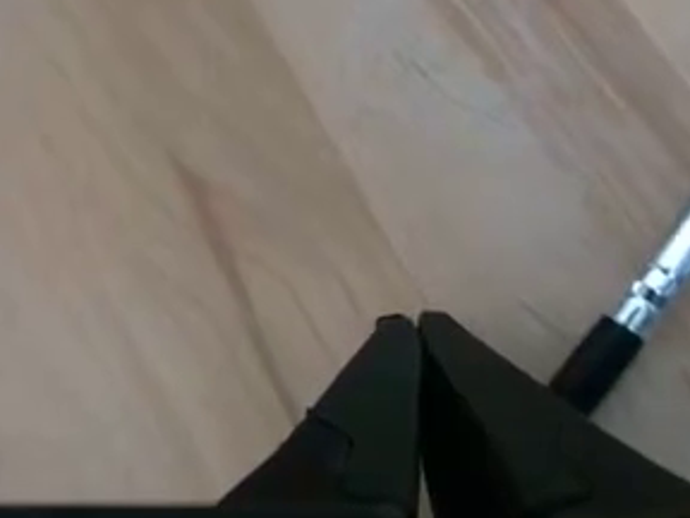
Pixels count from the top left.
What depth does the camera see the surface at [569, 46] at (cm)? Estimated at 11.7 cm.
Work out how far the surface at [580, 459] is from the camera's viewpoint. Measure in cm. Approximately 6.6 cm.
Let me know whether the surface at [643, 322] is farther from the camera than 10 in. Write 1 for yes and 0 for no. 0
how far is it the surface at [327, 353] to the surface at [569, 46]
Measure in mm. That's roughly 61 mm.
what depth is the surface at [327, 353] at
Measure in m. 0.126 m.
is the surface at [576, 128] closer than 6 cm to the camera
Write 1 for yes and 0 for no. 0
